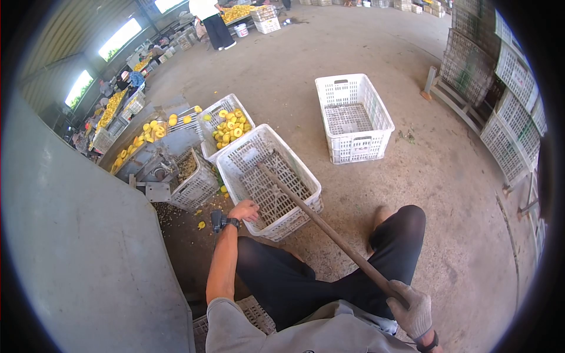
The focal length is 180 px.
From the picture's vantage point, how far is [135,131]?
38.80 inches

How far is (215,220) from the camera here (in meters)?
0.490

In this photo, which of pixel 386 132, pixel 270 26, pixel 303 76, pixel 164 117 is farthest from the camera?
pixel 270 26

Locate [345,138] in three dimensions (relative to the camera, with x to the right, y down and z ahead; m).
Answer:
(0.343, -0.193, 0.831)

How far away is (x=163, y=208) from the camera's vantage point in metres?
1.286

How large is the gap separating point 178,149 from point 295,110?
940 mm

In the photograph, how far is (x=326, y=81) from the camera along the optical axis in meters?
1.066

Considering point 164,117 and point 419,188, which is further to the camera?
point 164,117

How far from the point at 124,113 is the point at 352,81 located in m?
3.832

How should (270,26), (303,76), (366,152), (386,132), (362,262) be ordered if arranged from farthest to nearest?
(270,26), (303,76), (366,152), (386,132), (362,262)

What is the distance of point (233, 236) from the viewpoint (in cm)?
47.7

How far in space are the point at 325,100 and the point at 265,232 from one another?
1006 millimetres

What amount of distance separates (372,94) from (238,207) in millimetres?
1004

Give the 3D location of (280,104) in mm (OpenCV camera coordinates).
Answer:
(40, -623, 1446)

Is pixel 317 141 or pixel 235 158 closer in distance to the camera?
pixel 235 158

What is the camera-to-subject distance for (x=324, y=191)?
1.010 meters

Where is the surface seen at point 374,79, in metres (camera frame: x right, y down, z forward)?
(0.892, -0.896, 1.288)

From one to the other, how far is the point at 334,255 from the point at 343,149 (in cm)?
55.9

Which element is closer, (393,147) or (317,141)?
(393,147)

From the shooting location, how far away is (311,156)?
1.144 m

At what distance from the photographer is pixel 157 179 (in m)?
0.858

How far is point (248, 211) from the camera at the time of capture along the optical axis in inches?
23.20

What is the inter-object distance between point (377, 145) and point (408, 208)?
601 millimetres
